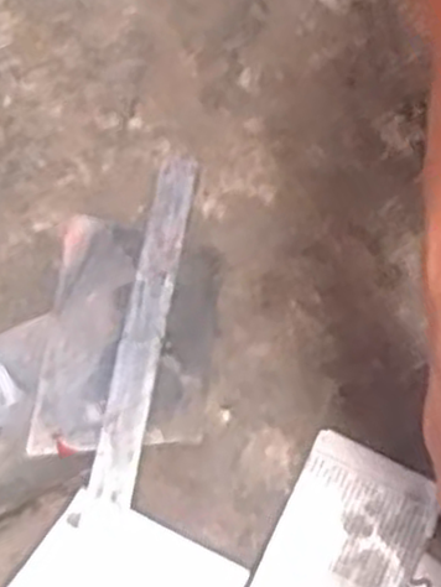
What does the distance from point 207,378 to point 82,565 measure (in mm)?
121

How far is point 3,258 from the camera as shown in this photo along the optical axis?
1.905ft

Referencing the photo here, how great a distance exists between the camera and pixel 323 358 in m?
0.542

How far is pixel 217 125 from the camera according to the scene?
59.5 centimetres

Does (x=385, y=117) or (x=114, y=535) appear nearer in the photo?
(x=114, y=535)

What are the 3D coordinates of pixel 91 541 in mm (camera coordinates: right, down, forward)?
(-70, 135, 519)

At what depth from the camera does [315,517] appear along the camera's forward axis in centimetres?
51.6

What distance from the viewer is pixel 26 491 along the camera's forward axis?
0.537 meters

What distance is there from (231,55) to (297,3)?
0.208 ft

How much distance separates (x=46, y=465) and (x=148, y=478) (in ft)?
0.197

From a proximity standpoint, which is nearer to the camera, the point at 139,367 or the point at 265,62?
the point at 139,367

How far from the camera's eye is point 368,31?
603 mm

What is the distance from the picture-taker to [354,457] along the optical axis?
52.3 centimetres

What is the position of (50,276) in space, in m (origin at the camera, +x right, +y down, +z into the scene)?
(-0.105, -0.011, 0.573)

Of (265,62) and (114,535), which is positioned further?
(265,62)

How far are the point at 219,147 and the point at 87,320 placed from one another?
13.9 cm

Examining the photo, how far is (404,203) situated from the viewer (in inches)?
22.09

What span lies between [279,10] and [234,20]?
1.26 inches

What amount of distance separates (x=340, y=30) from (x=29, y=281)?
26.6 centimetres

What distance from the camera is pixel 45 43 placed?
24.35 inches

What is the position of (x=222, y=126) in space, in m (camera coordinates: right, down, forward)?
(0.001, -0.110, 0.594)
